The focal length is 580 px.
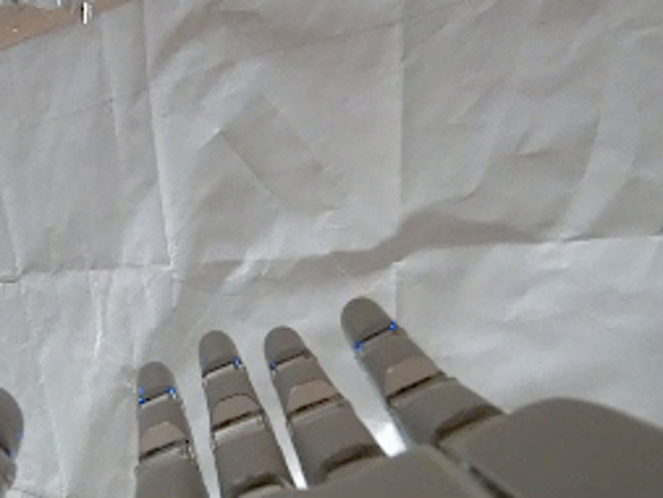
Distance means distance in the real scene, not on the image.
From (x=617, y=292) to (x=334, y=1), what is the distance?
0.289 m

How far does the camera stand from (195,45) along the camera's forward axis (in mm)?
566

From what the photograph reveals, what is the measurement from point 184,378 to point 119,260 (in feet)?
0.475

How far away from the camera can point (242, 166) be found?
21.66 inches

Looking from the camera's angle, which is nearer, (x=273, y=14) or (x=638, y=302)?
(x=638, y=302)

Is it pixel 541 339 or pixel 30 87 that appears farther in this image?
pixel 30 87

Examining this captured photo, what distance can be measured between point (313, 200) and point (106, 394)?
341 millimetres

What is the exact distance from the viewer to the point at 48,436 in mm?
702

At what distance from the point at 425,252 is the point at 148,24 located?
33.4 cm

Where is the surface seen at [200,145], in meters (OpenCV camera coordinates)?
(-0.126, -0.091, 0.566)

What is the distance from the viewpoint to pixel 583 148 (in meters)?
0.462

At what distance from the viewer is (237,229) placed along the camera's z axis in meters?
0.551

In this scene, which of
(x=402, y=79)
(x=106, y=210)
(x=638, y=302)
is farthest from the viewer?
(x=106, y=210)

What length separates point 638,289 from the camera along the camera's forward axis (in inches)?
17.48

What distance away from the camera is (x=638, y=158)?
1.485ft

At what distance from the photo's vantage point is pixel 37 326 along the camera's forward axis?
0.680 m

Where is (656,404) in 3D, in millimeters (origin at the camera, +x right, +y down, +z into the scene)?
(196, 95, 435)
